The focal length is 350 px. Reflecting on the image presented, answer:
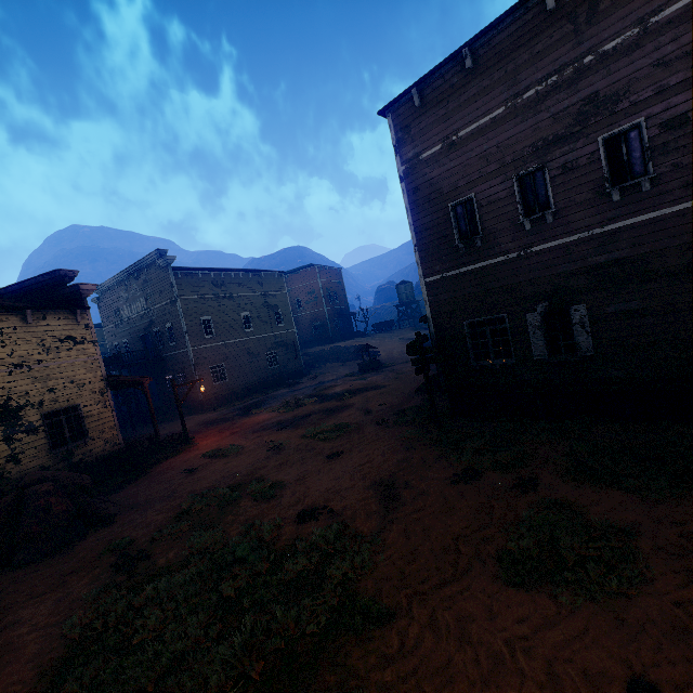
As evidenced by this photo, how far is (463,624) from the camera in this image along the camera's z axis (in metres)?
4.36

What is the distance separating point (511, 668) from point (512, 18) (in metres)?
13.5

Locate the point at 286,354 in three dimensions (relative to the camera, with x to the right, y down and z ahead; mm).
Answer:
(-6038, 816, 34812)

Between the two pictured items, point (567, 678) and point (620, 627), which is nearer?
point (567, 678)

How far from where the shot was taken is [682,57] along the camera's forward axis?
7262mm

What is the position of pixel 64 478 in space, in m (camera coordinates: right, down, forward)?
(-8.62, 4.02, 10.59)

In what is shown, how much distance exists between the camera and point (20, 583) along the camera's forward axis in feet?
25.5

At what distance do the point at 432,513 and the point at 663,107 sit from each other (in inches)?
395

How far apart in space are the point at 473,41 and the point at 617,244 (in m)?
6.90

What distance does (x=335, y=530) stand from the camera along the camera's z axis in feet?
22.9

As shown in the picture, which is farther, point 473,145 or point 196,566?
point 473,145

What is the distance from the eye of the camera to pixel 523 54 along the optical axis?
360 inches

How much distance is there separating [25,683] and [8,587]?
13.2 feet

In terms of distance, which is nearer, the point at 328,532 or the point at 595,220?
the point at 328,532

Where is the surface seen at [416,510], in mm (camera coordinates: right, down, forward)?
(1432, 3364, 7105)

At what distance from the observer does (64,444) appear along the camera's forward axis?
45.8 feet

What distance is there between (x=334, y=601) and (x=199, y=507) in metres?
5.94

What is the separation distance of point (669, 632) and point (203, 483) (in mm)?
11416

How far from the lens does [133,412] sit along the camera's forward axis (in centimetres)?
2836

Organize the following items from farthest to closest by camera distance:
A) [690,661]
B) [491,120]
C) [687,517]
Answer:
[491,120], [687,517], [690,661]

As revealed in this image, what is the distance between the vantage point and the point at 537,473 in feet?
24.3

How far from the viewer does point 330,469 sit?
10422 millimetres

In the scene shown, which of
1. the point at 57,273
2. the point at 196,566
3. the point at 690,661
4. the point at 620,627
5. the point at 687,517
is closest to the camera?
the point at 690,661
